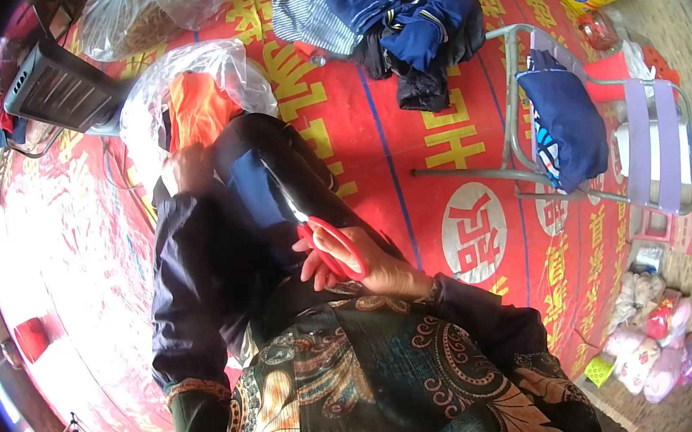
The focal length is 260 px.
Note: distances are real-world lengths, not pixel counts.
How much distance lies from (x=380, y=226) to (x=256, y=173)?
0.601 metres

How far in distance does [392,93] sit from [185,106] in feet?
2.141

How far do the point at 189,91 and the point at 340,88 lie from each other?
1.561ft

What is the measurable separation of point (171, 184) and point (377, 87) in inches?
28.17

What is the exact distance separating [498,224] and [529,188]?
0.777 feet

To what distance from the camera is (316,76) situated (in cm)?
77.3

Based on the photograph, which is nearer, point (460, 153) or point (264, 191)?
point (264, 191)

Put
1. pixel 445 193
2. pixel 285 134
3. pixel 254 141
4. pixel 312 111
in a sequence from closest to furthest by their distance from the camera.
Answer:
pixel 254 141 < pixel 285 134 < pixel 312 111 < pixel 445 193

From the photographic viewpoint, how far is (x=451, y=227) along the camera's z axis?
90.5cm

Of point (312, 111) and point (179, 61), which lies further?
point (312, 111)

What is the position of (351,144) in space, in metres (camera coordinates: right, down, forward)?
(0.017, -0.226, 0.807)

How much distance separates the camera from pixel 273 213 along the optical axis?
316 mm

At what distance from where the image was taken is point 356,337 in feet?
0.777

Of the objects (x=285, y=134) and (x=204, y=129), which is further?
(x=204, y=129)

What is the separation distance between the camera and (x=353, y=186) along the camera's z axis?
0.836 metres

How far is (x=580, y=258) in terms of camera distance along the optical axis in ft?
3.747

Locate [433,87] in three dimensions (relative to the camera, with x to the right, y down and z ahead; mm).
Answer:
(267, -400, 704)

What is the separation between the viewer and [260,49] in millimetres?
722

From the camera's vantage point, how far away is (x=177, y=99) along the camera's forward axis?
56.9cm

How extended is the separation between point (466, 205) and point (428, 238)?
0.646ft

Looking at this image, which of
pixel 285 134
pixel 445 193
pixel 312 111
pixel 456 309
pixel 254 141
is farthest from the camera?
pixel 445 193

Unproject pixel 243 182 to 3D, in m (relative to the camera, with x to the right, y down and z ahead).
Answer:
(-0.131, -0.043, 0.314)

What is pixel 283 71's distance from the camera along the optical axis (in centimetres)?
74.4
